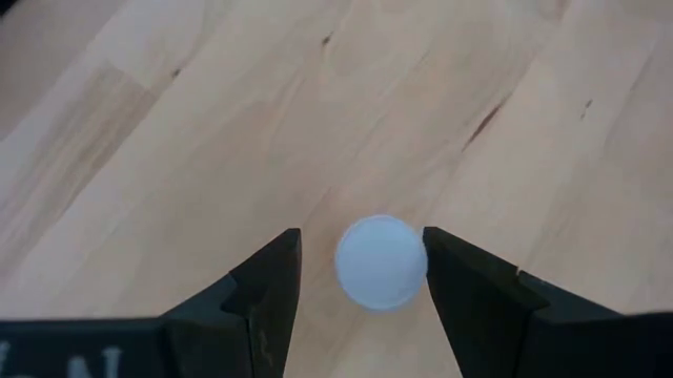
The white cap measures 2.6cm across.
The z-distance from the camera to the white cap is 9.6cm.
